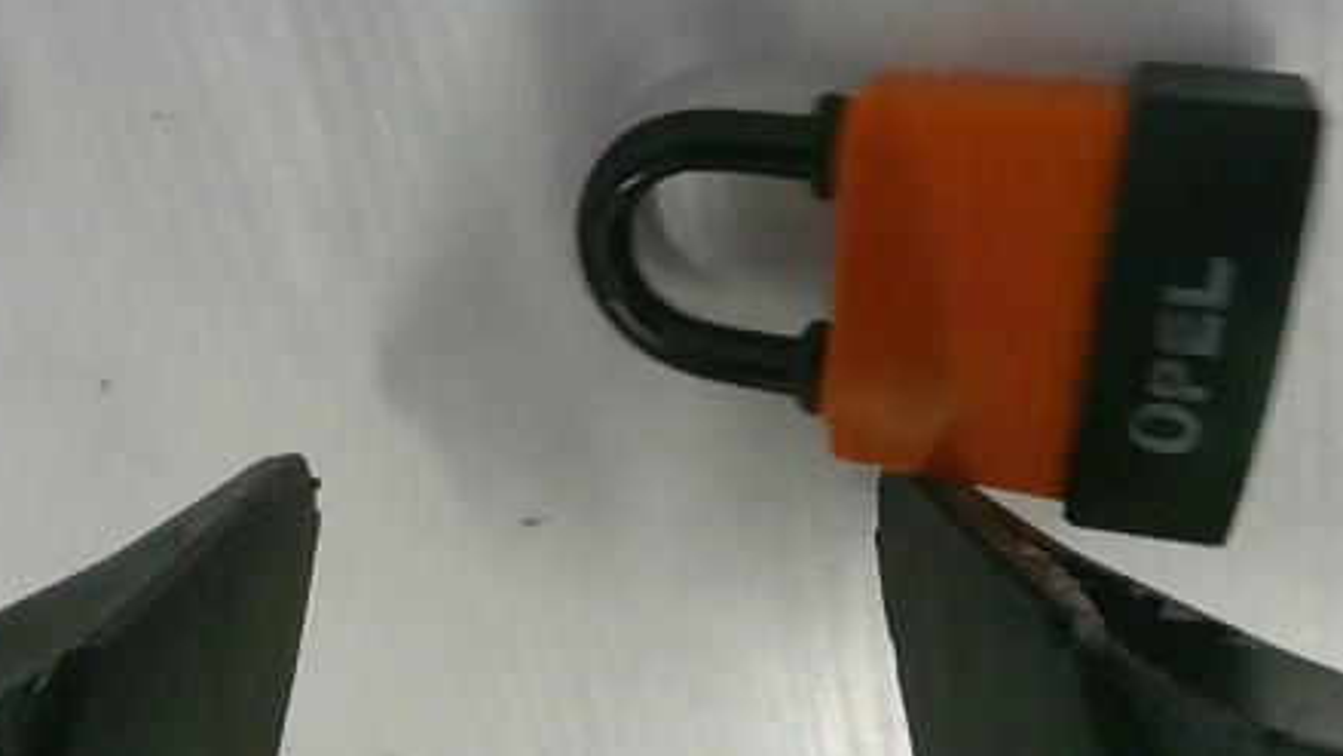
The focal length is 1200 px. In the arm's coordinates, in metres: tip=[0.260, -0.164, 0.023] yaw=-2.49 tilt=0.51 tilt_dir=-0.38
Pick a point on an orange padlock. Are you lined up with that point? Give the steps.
Orange padlock: at (1063, 252)
Where the gripper would land: (612, 440)
Error right in the image ≈ 0.049 m
Error up in the image ≈ 0.041 m
Image right, in the arm's axes = (cos(yaw), sin(yaw)) = (cos(-2.49), sin(-2.49)) = (-0.795, -0.606)
Image up, in the arm's axes = (-sin(yaw), cos(yaw)) = (0.606, -0.795)
Move = error right · image right + error up · image up = 0.049 · (-0.795, -0.606) + 0.041 · (0.606, -0.795) = (-0.014, -0.062) m
Target = tip + move = (0.260, -0.164) + (-0.014, -0.062) = (0.246, -0.226) m
Distance to move = √((-0.014)² + (-0.062)²) = 0.064 m
Lined up (within 0.02 m)? 0.064 ≥ 0.02, so no
